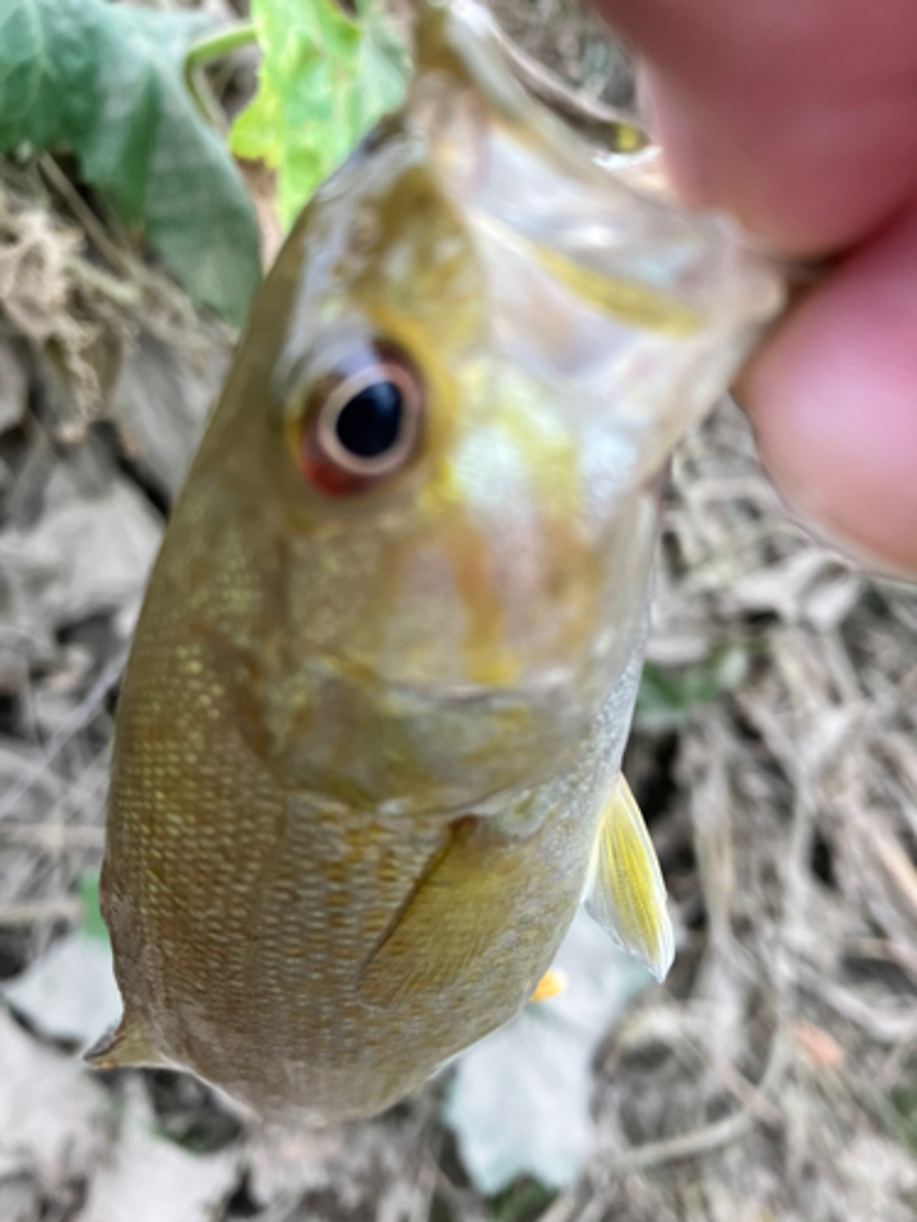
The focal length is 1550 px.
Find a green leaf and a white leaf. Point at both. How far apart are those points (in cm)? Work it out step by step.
Green leaf: at (688, 687), depth ≈ 30.6 cm
White leaf: at (541, 1071), depth ≈ 28.4 cm
Gap in the image plane ≈ 7.6 cm
Depth gap = 30.6 − 28.4 = 2.2 cm
Distance = √(gap in the image plane² + depth gap²) = √(7.6² + 2.2²) = 7.9 cm
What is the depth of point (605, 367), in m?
0.110
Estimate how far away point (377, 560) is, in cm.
11.5
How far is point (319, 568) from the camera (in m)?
0.117
